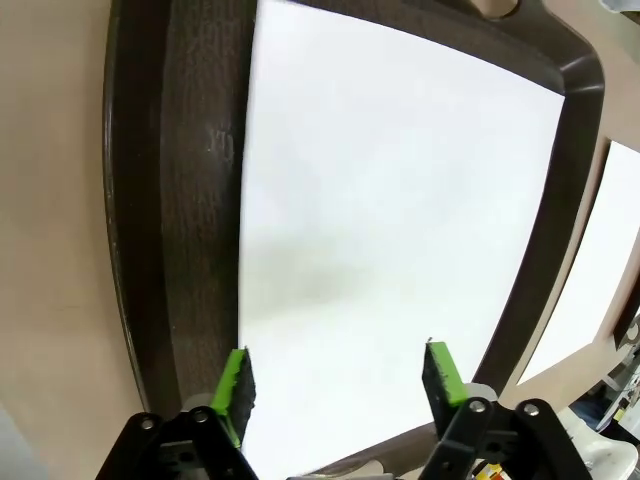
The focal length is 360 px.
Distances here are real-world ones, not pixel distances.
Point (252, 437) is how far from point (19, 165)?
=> 21.0 cm
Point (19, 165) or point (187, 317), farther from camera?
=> point (187, 317)
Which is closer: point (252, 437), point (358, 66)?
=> point (358, 66)
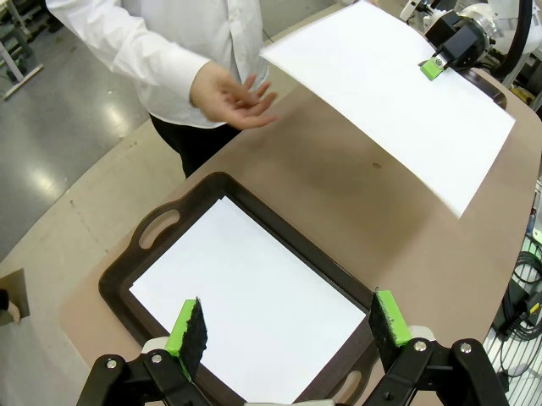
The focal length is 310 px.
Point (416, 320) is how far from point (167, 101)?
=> 64.1 cm
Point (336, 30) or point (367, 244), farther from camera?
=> point (367, 244)
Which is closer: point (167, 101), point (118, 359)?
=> point (118, 359)
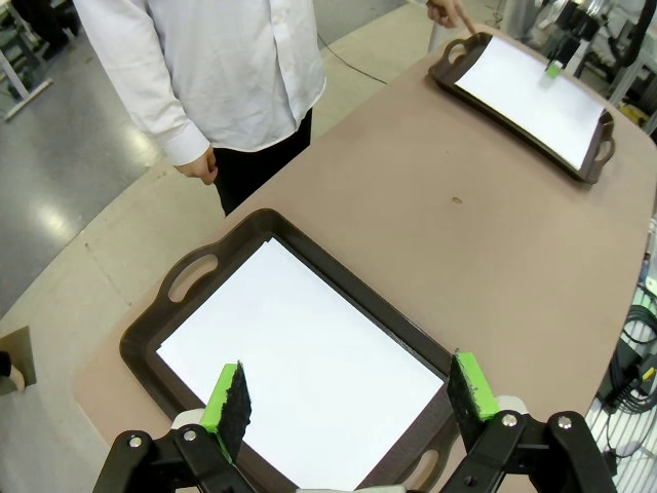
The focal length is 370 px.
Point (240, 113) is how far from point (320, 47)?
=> 170.5 cm
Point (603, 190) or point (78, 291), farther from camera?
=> point (78, 291)
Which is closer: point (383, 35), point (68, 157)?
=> point (68, 157)
